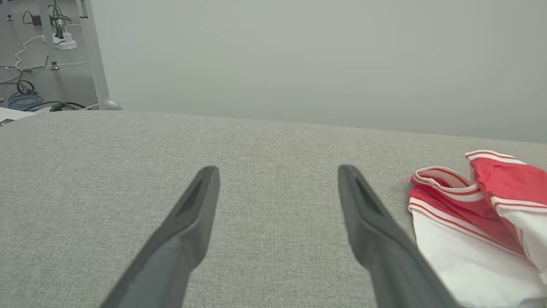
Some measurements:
depth at the spot at pixel <462, 254>	0.263 m.
the garment located at <526, 233> camera range	0.239 m.
larger camera distance the spot at pixel <272, 106> or the spot at pixel <117, 237>	The spot at pixel <272, 106>.
lens-to-spot at pixel <224, 270> distance	0.229 m.
line length the spot at pixel <45, 266> to the garment located at <526, 233>	0.373 m.
